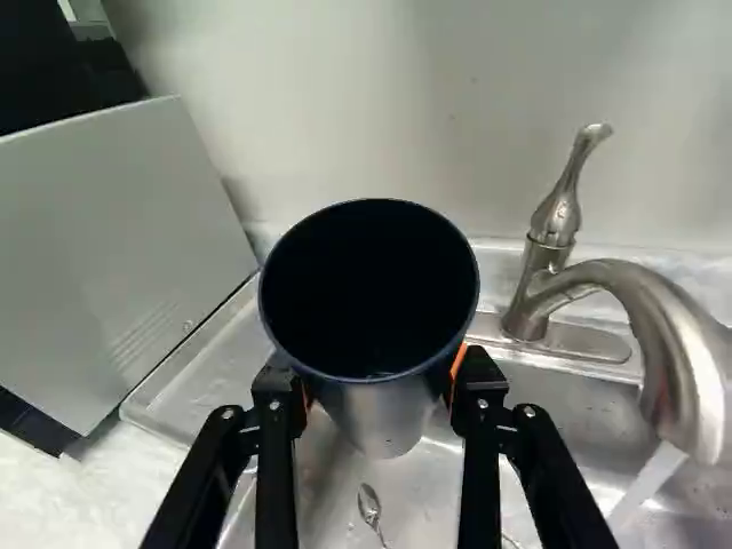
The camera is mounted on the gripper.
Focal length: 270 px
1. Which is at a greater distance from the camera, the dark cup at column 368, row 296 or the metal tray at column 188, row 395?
metal tray
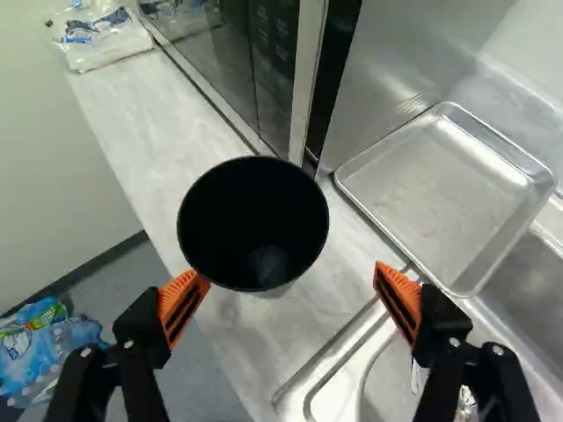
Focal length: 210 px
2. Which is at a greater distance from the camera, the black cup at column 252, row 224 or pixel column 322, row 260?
pixel column 322, row 260
